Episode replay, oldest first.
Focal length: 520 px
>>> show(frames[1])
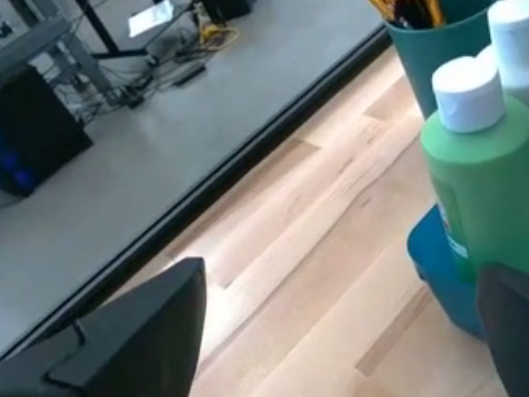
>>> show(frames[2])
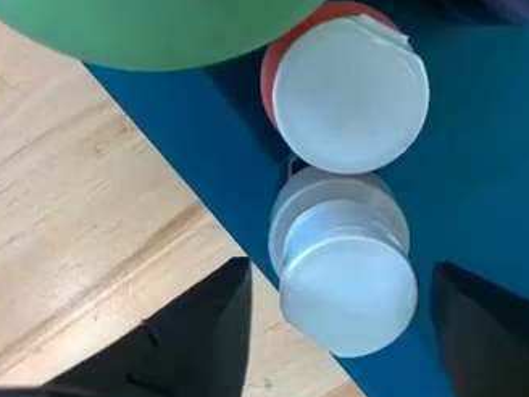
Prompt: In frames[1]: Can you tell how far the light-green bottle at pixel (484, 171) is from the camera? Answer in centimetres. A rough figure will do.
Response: 22 cm

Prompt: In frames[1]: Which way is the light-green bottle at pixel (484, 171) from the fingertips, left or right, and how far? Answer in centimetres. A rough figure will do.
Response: right by 7 cm

